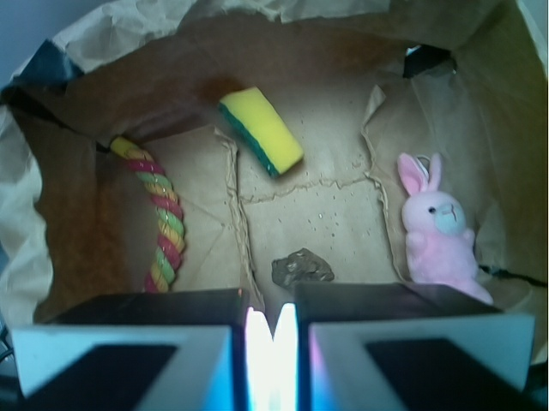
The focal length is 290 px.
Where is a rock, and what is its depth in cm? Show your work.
Location: (304, 265)
Edges: (271, 277), (325, 262)
Apparent size = √((325 - 271)² + (277 - 262)²) = 56 px
Physical size ≈ 4.1 cm
Distance from the camera = focal length · physical size / apparent size = 290 · 4.1 / 56 = 21.2 cm
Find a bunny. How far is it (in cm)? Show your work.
Location: (439, 239)
Edges: (406, 240), (465, 223)
Apparent size = √((465 - 406)² + (240 - 223)²) = 61 px
Physical size ≈ 3.7 cm
Distance from the camera = focal length · physical size / apparent size = 290 · 3.7 / 61 = 17.6 cm
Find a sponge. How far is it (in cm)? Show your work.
Location: (246, 109)
Edges: (234, 92), (291, 166)
Apparent size = √((291 - 234)² + (166 - 92)²) = 93 px
Physical size ≈ 6.3 cm
Distance from the camera = focal length · physical size / apparent size = 290 · 6.3 / 93 = 19.6 cm
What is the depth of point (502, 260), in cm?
17.7
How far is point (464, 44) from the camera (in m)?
0.15
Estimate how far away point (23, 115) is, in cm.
13.4
